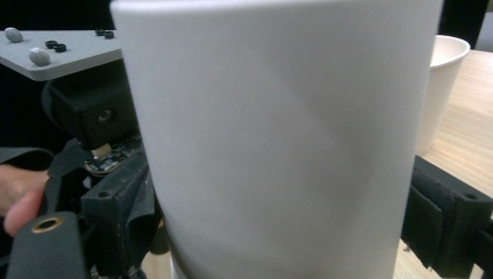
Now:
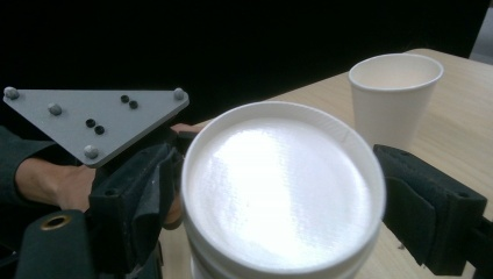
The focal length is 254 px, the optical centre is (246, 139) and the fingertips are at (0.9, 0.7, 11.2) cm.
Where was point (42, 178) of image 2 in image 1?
[10, 183]
